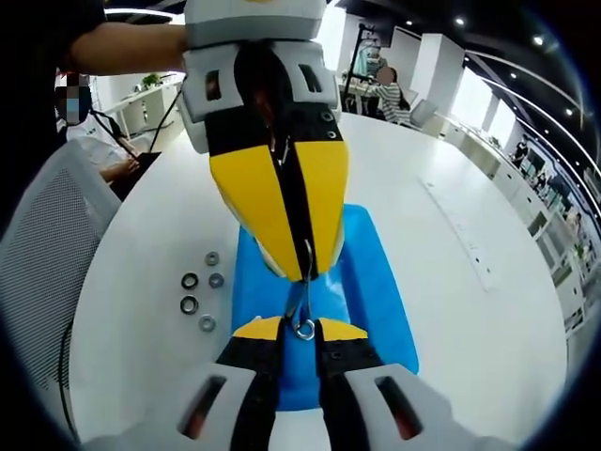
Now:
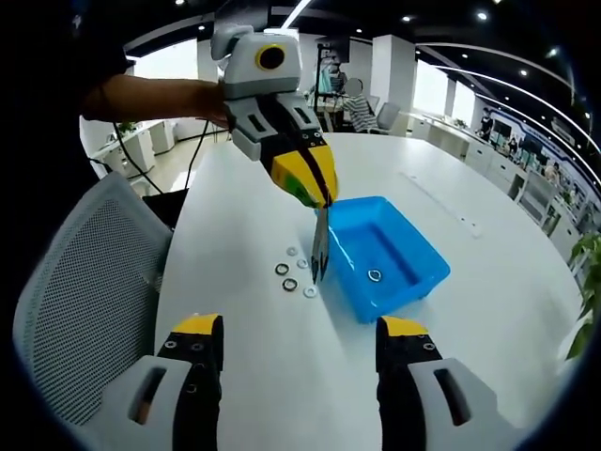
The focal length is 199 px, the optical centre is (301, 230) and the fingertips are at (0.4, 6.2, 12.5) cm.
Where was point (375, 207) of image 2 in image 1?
[351, 220]
